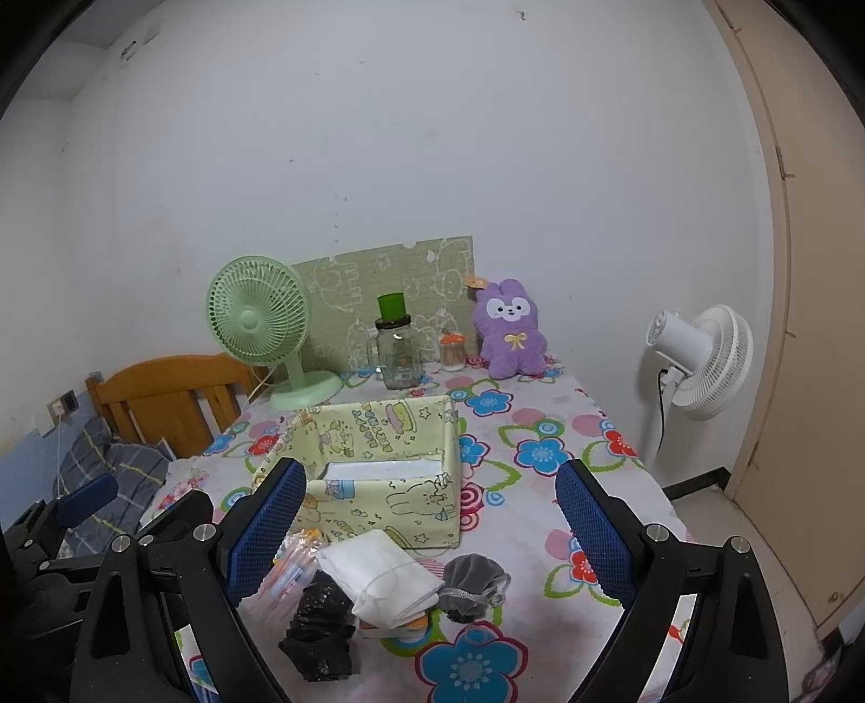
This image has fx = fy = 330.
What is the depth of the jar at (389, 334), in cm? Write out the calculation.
True size ≈ 19.1 cm
Opposite edges: (382, 295), (401, 389)
Apparent size = √((401 − 382)² + (389 − 295)²) = 96 px
Distance = focal length × true size / apparent size = 330 × 19.1 / 96 = 65.7 cm
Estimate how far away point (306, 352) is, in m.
0.808
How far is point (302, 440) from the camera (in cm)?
39.3
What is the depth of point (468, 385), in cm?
65.1
